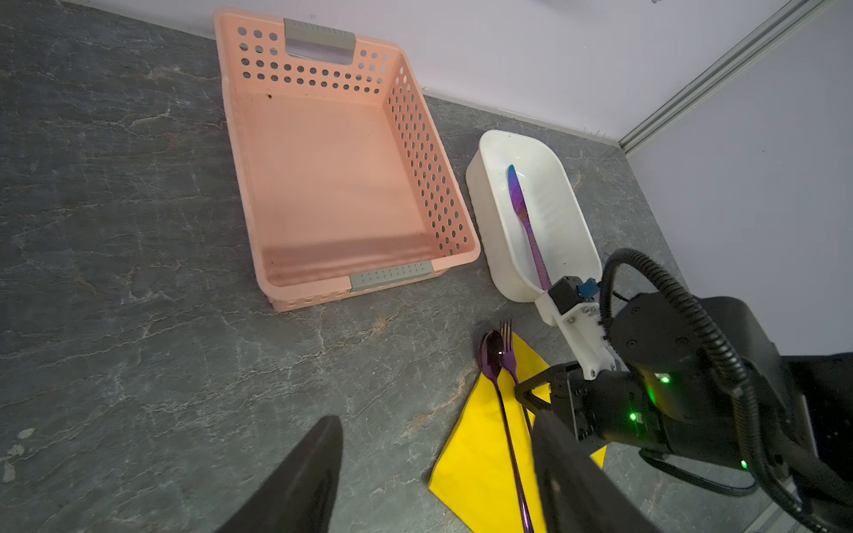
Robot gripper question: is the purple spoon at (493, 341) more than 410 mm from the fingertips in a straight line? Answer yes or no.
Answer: No
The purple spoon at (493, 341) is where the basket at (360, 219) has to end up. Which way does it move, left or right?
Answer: Right
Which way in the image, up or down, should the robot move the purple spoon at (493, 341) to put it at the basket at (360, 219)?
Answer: Up
